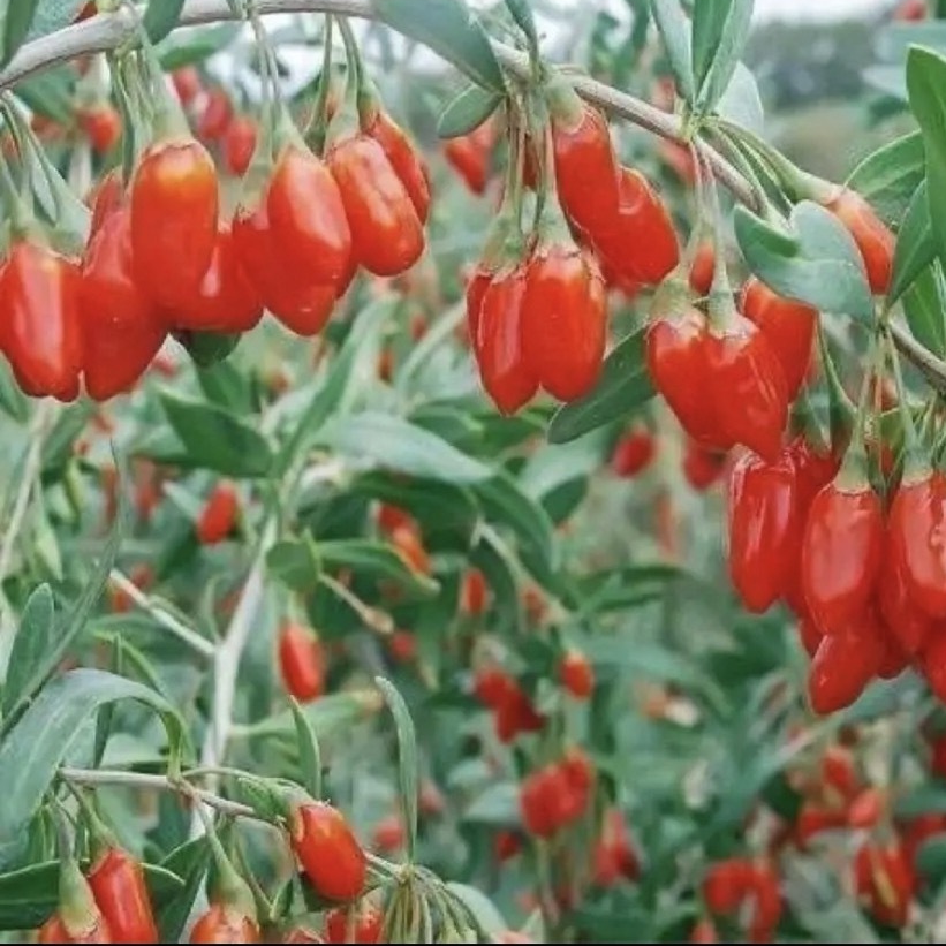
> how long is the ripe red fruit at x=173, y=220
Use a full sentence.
Physically, the ripe red fruit at x=173, y=220 is about 18 mm in length.
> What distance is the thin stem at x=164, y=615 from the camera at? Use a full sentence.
Relative to the camera, the thin stem at x=164, y=615 sits at a depth of 484 mm.
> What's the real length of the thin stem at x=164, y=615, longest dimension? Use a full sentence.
End to end, the thin stem at x=164, y=615 spans about 20 mm.
